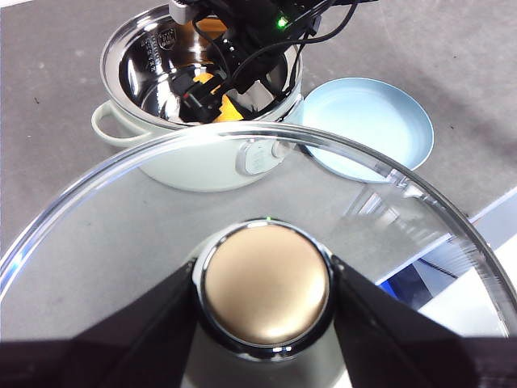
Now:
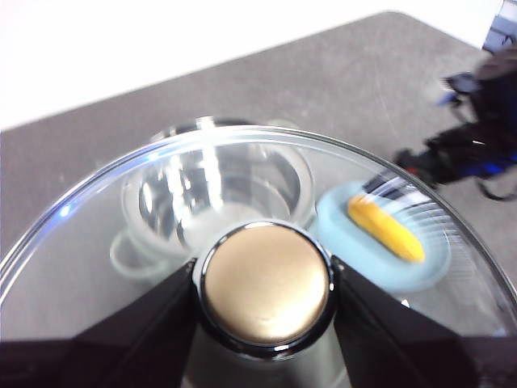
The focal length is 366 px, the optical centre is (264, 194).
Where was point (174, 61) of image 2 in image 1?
out of view
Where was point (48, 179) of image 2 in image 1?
[27, 66]
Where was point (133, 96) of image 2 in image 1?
out of view
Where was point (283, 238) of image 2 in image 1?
moved
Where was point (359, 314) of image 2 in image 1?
on the gripper
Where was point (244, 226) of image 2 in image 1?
moved
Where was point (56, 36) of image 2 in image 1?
out of view
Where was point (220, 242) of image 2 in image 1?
moved
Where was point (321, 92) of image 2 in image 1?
out of view
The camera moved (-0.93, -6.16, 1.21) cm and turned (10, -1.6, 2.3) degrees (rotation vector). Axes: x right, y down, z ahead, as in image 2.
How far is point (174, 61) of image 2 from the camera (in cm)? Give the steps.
Match in image 1: out of view, so can't triangulate
Depth by eye ≈ 84.3 cm
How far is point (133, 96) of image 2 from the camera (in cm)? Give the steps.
Match in image 1: out of view, so can't triangulate
Depth by eye ≈ 80.7 cm
